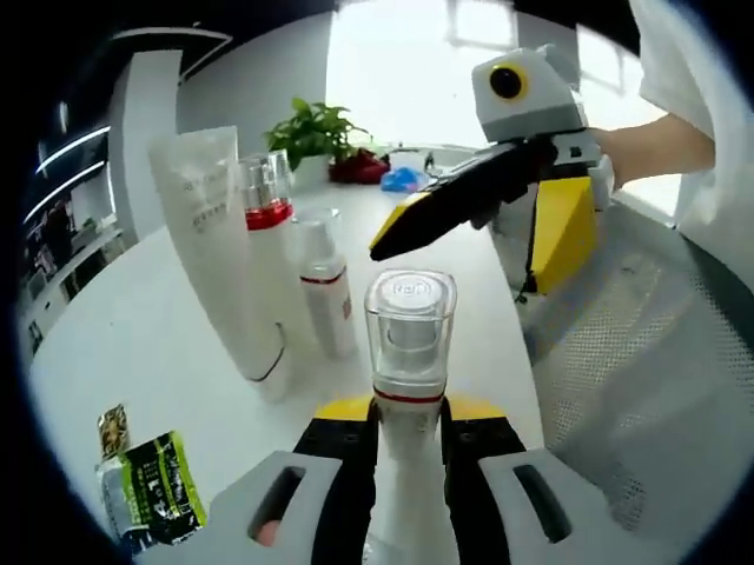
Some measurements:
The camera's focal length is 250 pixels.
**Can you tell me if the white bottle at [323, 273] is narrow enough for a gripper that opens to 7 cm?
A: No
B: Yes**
B

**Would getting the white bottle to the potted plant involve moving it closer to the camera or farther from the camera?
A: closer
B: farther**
B

